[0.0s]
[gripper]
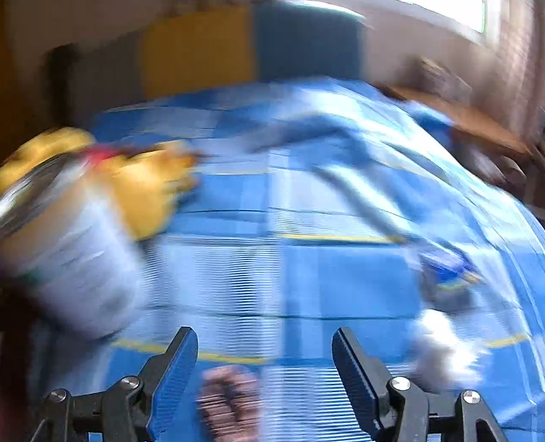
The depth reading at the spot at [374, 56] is ninety-five centimetres.
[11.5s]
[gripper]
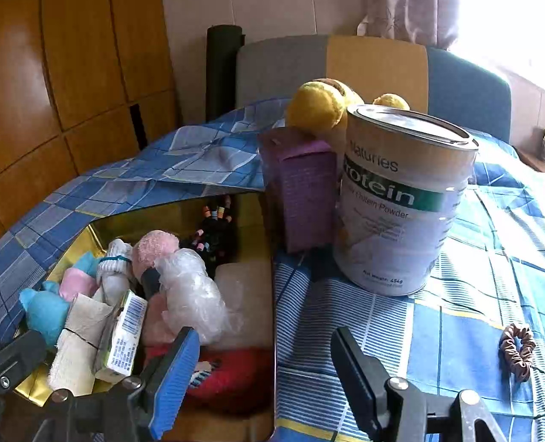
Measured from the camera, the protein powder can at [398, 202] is nineteen centimetres away.
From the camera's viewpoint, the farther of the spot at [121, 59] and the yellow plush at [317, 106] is the spot at [121, 59].
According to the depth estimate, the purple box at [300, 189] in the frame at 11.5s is twenty-five centimetres from the camera.
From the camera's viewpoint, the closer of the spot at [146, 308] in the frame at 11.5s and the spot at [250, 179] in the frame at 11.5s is the spot at [146, 308] in the frame at 11.5s.
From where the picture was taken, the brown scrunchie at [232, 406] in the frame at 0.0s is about sixteen centimetres away.
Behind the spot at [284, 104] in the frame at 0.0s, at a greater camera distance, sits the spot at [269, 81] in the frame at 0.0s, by eighteen centimetres.
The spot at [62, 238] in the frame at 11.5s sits thirty-nine centimetres from the camera.
